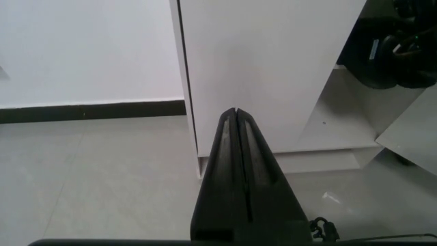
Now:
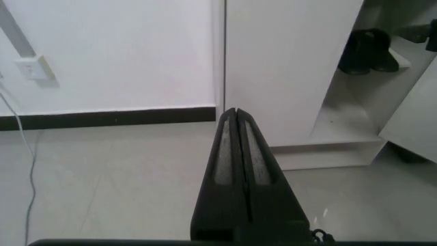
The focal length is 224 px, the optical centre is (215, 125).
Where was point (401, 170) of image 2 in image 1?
[397, 175]
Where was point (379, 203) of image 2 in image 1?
[371, 214]
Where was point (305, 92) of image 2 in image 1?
[291, 98]
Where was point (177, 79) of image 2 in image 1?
[147, 69]
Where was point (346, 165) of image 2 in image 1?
[338, 169]
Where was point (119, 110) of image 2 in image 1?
[85, 103]
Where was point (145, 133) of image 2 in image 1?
[115, 129]
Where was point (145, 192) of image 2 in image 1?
[113, 199]
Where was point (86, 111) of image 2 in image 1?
[46, 104]
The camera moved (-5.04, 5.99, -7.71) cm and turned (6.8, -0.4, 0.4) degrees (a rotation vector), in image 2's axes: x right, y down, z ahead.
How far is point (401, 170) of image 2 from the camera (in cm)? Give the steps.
In image 1: (397, 175)
Lens distortion: too large to triangulate
Depth: about 59.8 cm
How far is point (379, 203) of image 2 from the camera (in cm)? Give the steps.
In image 1: (371, 214)
Lens distortion: too large to triangulate
Depth: about 53.6 cm
